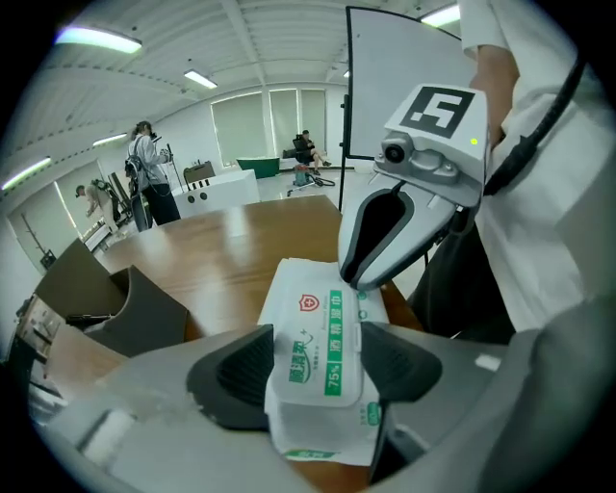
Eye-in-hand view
Pick the nearer of the white lid located at (325, 324) and point (294, 141).
The white lid located at (325, 324).

Pick the nearer of point (200, 148) and point (326, 230).
Point (326, 230).

Pick the nearer of point (356, 285) and point (215, 308).
Point (356, 285).

Point (291, 183) is how far from the camera?
3.28 m.

Give me the direct distance from point (215, 308) to the white lid located at (325, 324).
0.16 m.

